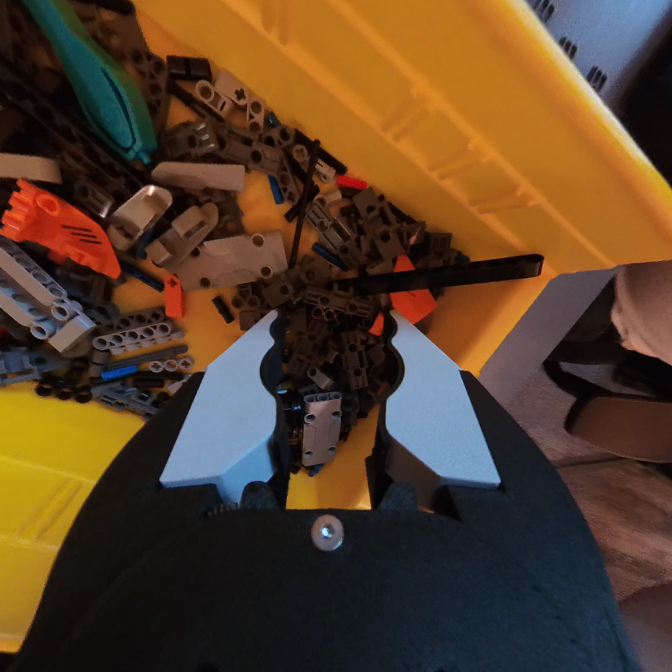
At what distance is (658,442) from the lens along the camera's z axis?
0.403 metres

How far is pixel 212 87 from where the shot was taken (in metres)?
0.123

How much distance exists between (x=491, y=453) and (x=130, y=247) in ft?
0.551

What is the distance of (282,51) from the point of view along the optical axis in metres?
0.093

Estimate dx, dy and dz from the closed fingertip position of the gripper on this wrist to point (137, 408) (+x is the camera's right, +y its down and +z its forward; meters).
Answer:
(-0.113, 0.056, 0.009)

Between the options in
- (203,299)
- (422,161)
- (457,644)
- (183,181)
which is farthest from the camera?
(203,299)

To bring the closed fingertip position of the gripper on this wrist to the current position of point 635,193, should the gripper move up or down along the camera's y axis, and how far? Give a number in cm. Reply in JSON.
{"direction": "up", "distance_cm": 2.4}

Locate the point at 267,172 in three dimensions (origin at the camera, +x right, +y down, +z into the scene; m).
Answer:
(-0.032, -0.077, 0.133)

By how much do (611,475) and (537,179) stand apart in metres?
1.972

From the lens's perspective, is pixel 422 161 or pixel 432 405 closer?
pixel 432 405

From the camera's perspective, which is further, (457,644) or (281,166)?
(281,166)

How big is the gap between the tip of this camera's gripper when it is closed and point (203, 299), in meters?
0.074

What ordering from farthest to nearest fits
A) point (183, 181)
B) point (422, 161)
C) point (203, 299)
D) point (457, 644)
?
point (203, 299)
point (183, 181)
point (422, 161)
point (457, 644)

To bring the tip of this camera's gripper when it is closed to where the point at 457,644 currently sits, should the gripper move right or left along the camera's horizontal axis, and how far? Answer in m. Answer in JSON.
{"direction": "right", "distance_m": 0.017}

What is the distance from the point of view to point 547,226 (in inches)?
4.17

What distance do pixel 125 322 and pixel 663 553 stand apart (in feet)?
9.625

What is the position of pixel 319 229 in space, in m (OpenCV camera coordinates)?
(-0.009, -0.056, 0.148)

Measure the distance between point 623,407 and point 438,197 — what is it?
442 mm

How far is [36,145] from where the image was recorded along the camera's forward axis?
115 mm

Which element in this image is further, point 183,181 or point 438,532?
point 183,181

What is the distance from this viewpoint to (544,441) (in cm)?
125.8

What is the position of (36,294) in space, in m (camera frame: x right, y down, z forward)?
(-0.130, -0.018, 0.123)

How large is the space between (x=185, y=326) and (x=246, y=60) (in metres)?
0.125

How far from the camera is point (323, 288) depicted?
157 millimetres

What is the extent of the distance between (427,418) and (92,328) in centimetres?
15.6

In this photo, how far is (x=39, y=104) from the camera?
0.341 feet

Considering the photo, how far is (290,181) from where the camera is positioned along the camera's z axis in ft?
0.450
